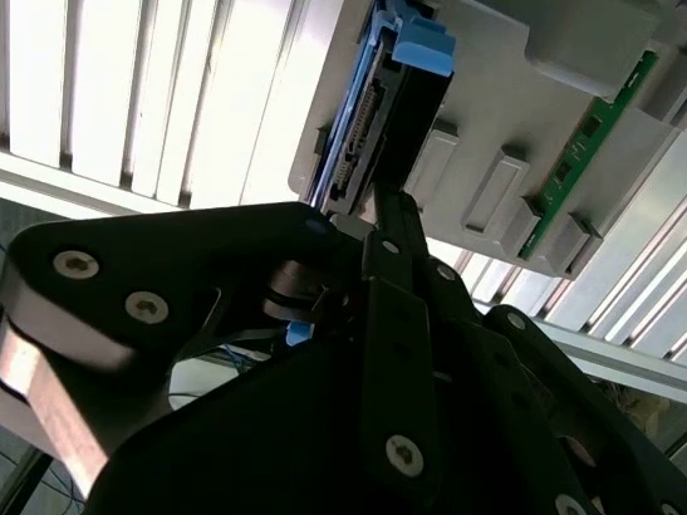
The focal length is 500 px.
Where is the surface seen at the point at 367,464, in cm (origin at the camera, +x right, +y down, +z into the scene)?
(0.3, 2.6, 6.3)

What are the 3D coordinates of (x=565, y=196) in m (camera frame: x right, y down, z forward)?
(0.130, -0.036, 0.287)

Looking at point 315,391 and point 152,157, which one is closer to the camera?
point 315,391

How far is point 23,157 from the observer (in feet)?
1.075

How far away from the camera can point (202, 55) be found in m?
0.288

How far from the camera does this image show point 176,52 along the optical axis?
287 mm

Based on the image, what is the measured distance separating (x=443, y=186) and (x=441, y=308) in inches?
8.53

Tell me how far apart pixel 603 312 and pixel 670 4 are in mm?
216

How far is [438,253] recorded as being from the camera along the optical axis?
35.3cm

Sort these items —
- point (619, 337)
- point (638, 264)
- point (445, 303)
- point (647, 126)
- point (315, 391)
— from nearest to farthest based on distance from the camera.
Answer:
point (315, 391)
point (445, 303)
point (647, 126)
point (638, 264)
point (619, 337)

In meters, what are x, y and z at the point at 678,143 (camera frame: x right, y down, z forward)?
(0.209, -0.071, 0.302)

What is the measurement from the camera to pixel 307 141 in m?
0.307

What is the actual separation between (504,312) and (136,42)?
0.872ft

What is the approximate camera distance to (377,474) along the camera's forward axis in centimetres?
6.2

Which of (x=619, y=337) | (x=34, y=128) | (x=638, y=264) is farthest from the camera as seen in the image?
(x=619, y=337)

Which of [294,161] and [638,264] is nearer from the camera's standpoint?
[294,161]

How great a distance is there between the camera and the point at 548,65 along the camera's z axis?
0.483ft

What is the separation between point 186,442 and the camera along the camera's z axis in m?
0.063

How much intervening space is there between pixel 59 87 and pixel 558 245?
33.1cm

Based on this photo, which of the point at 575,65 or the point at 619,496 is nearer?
the point at 619,496

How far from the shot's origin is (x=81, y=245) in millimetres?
81

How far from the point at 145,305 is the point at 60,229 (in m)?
0.021
